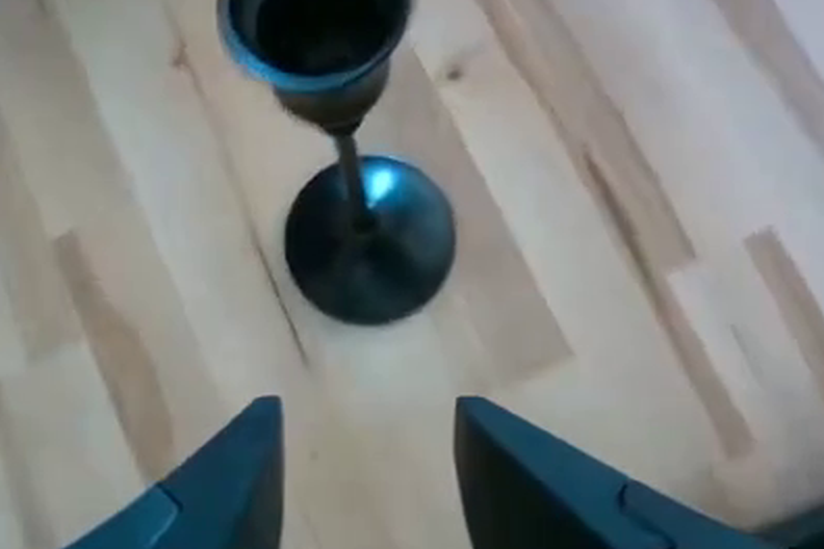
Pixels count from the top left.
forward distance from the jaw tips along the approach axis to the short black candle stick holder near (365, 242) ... 6.6 inches
